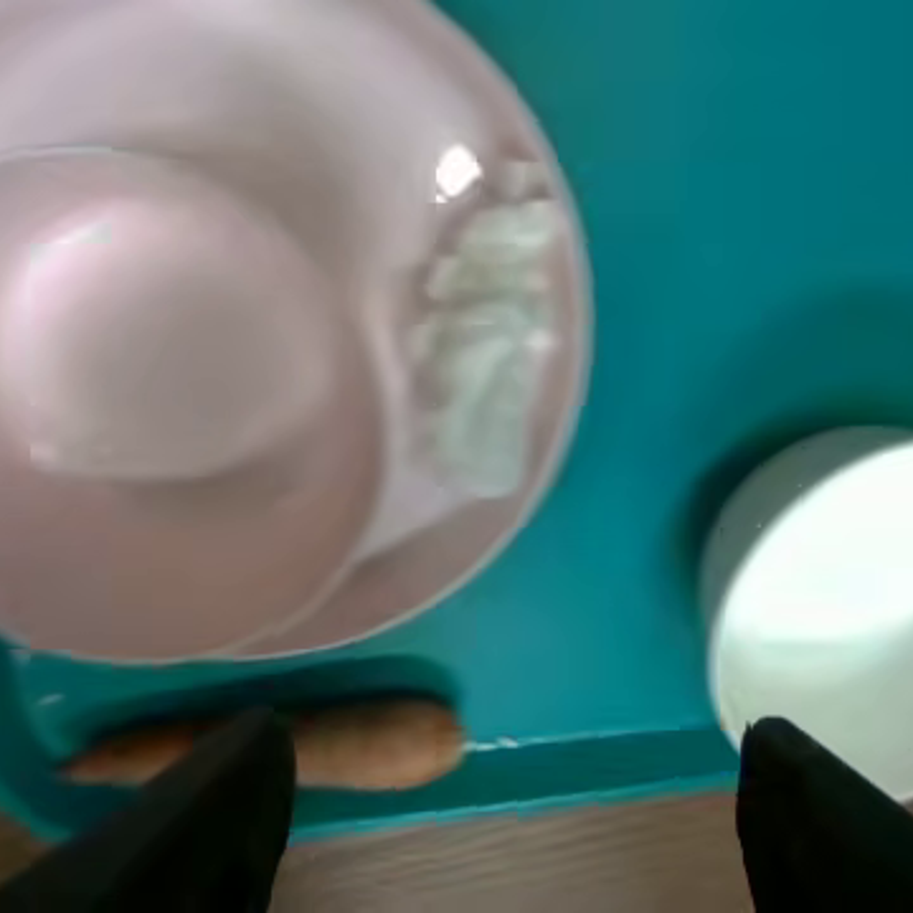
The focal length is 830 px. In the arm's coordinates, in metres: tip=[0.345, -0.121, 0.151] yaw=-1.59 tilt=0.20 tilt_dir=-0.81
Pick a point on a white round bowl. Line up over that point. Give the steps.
White round bowl: at (911, 609)
Where the gripper would land: (445, 434)
Error right in the image ≈ 0.155 m
Error up in the image ≈ -0.070 m
Image right, in the arm's axes = (cos(yaw), sin(yaw)) = (cos(-1.59), sin(-1.59)) = (-0.019, -1.000)
Image up, in the arm's axes = (-sin(yaw), cos(yaw)) = (1.000, -0.019)
Move = error right · image right + error up · image up = 0.155 · (-0.019, -1.000) + (-0.070) · (1.000, -0.019) = (-0.073, -0.154) m
Target = tip + move = (0.345, -0.121) + (-0.073, -0.154) = (0.272, -0.275) m
Distance to move = √((-0.073)² + (-0.154)²) = 0.170 m
Lined up before moving (within 0.02 m)? 0.170 ≥ 0.02, so no
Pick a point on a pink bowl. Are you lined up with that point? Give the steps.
Pink bowl: at (87, 330)
Where the gripper would land: (445, 434)
Error right in the image ≈ -0.093 m
Error up in the image ≈ 0.026 m
Image right, in the arm's axes = (cos(yaw), sin(yaw)) = (cos(-1.59), sin(-1.59)) = (-0.019, -1.000)
Image up, in the arm's axes = (-sin(yaw), cos(yaw)) = (1.000, -0.019)
Move = error right · image right + error up · image up = -0.093 · (-0.019, -1.000) + 0.026 · (1.000, -0.019) = (0.028, 0.093) m
Target = tip + move = (0.345, -0.121) + (0.028, 0.093) = (0.373, -0.028) m
Distance to move = √(0.028² + 0.093²) = 0.097 m
Lined up (within 0.02 m)? 0.097 ≥ 0.02, so no
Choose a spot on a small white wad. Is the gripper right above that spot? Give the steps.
Small white wad: at (478, 343)
Where the gripper would land: (445, 434)
Error right in the image ≈ 0.009 m
Error up in the image ≈ 0.024 m
Image right, in the arm's axes = (cos(yaw), sin(yaw)) = (cos(-1.59), sin(-1.59)) = (-0.019, -1.000)
Image up, in the arm's axes = (-sin(yaw), cos(yaw)) = (1.000, -0.019)
Move = error right · image right + error up · image up = 0.009 · (-0.019, -1.000) + 0.024 · (1.000, -0.019) = (0.024, -0.009) m
Target = tip + move = (0.345, -0.121) + (0.024, -0.009) = (0.369, -0.130) m
Distance to move = √(0.024² + (-0.009)²) = 0.026 m
Lined up (within 0.02 m)? 0.026 ≥ 0.02, so no
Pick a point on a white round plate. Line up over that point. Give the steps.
White round plate: at (495, 176)
Where the gripper would land: (445, 434)
Error right in the image ≈ 0.014 m
Error up in the image ≈ 0.065 m
Image right, in the arm's axes = (cos(yaw), sin(yaw)) = (cos(-1.59), sin(-1.59)) = (-0.019, -1.000)
Image up, in the arm's axes = (-sin(yaw), cos(yaw)) = (1.000, -0.019)
Move = error right · image right + error up · image up = 0.014 · (-0.019, -1.000) + 0.065 · (1.000, -0.019) = (0.065, -0.015) m
Target = tip + move = (0.345, -0.121) + (0.065, -0.015) = (0.410, -0.136) m
Distance to move = √(0.065² + (-0.015)²) = 0.067 m
Lined up before moving (within 0.02 m)? 0.067 ≥ 0.02, so no
